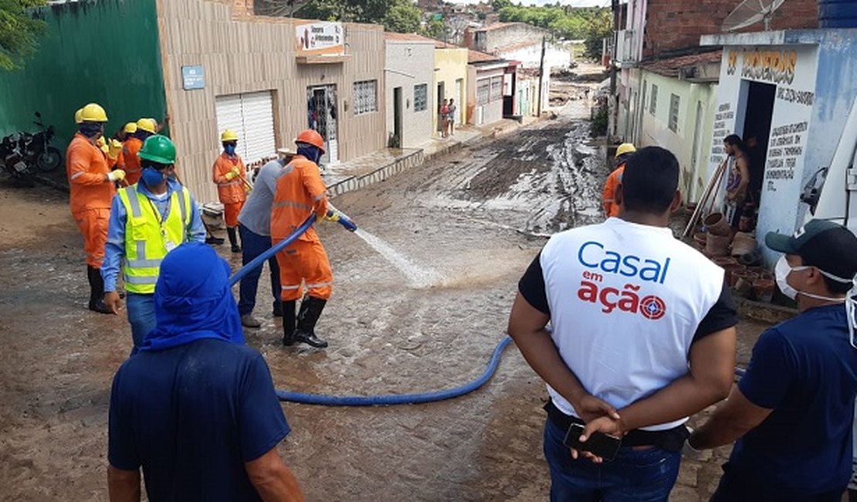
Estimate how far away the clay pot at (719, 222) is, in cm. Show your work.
Edges: (703, 224), (729, 224)
Real size ≈ 33.0 cm
Apparent size = 729 − 703 = 26 px
Focal length ≈ 670 px
Depth = focal length × real size ÷ apparent size = 670 × 33.0 ÷ 26 = 850.4 cm
